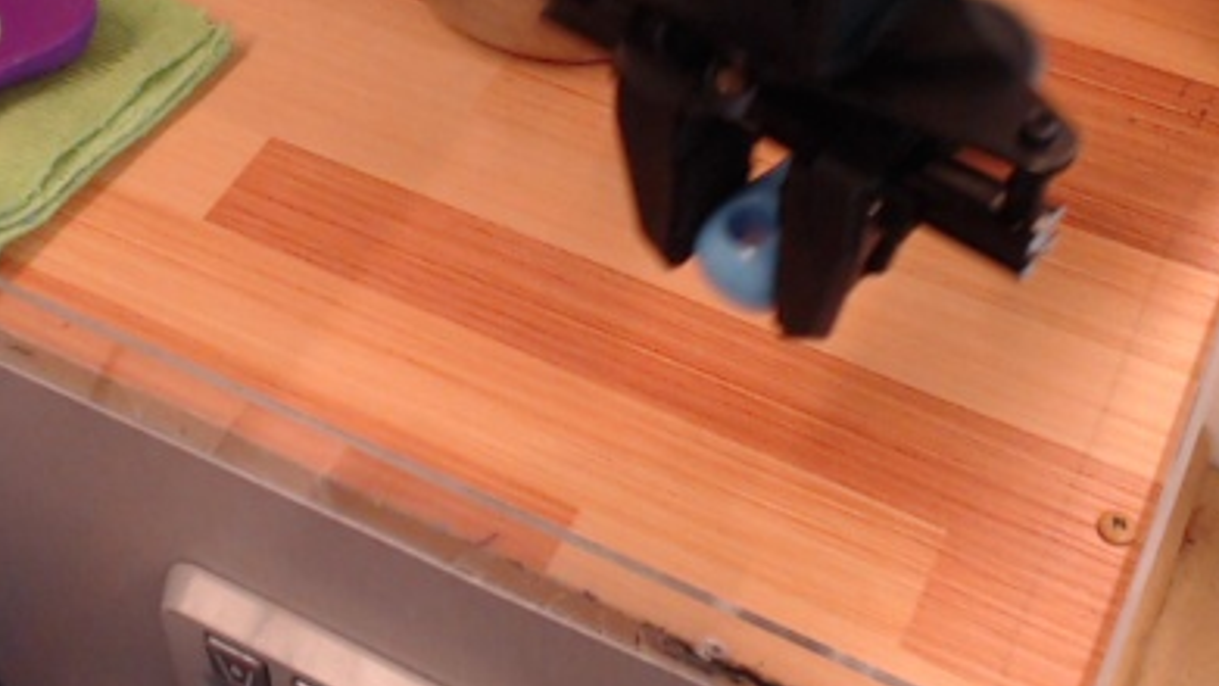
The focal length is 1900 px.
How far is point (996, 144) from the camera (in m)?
0.29
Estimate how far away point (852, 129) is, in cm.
31.2
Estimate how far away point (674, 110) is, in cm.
32.8
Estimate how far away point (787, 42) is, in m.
0.30
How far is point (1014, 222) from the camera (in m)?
0.30
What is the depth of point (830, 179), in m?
0.31
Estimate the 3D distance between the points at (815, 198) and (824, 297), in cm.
2.5
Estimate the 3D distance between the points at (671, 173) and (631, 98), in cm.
1.7
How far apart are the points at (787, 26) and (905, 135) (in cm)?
2.8
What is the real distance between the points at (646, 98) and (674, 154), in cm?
1.3
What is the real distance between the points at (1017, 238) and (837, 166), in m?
0.03
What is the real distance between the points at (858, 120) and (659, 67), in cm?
3.6
